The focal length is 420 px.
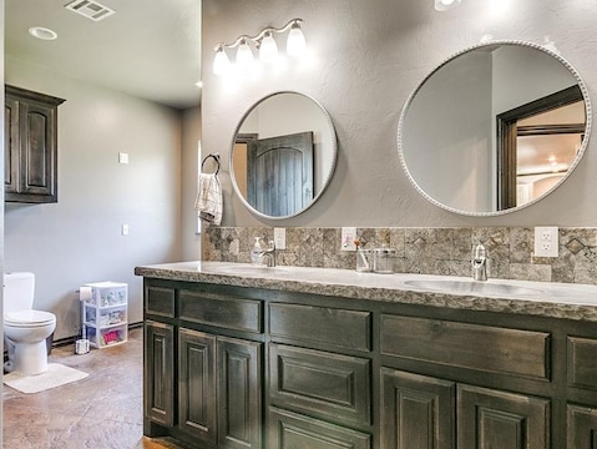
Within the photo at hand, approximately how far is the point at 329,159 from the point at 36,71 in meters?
3.17

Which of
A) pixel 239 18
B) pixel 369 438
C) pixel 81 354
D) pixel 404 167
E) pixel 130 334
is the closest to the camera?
pixel 369 438

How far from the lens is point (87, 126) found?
13.9 ft

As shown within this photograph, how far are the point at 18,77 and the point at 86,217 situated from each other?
4.51 feet

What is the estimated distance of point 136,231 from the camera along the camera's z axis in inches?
187

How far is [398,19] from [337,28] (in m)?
0.34

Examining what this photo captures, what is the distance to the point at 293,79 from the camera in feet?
7.89

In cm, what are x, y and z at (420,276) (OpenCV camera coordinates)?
(55, 23, 191)

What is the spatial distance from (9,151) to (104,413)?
220cm

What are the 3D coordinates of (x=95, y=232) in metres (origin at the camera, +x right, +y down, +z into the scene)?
(-2.09, 0.08, 4.35)

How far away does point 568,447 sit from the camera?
117 centimetres

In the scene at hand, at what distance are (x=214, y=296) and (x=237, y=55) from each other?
151 centimetres

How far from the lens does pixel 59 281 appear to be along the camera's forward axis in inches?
159

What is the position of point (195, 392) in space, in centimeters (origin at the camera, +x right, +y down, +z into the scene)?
(-49, 80, 200)

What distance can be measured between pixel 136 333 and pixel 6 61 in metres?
2.85

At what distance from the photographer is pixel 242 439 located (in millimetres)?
1829

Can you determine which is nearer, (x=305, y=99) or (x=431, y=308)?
(x=431, y=308)

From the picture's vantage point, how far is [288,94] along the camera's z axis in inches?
95.4

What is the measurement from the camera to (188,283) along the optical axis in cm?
203

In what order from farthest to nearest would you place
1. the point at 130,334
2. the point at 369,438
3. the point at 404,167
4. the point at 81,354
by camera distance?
the point at 130,334
the point at 81,354
the point at 404,167
the point at 369,438

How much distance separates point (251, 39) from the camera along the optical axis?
2524 mm

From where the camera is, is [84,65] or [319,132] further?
[84,65]

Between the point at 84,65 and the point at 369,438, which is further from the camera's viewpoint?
the point at 84,65
